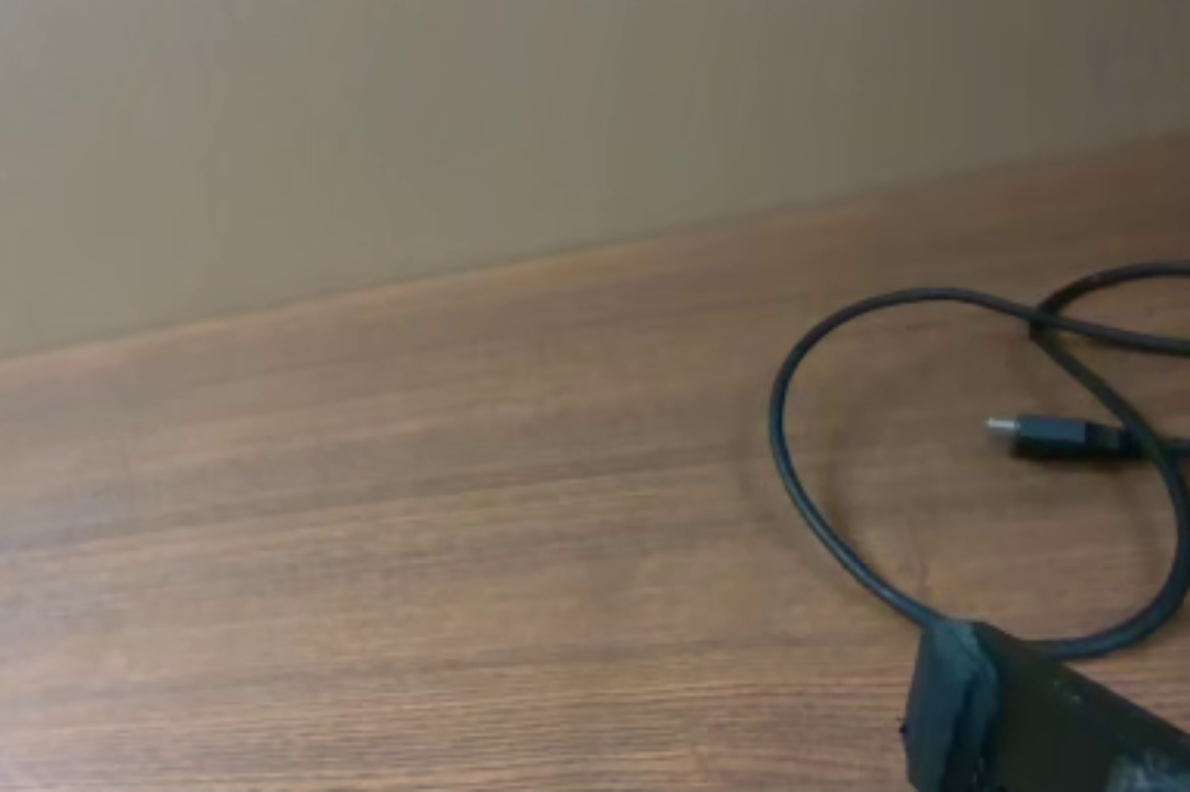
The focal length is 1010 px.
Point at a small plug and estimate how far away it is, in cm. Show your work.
Position in the image: (1049, 437)
Edges: (1009, 437), (1132, 437)
Size in pixels = 1132 - 1009 = 123 px
True size ~ 4.1 cm
Distance = focal length * true size / size in pixels = 1010 * 4.1 / 123 = 33.7 cm
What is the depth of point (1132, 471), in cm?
34.2
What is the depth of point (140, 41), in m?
0.606
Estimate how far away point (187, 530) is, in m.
0.464
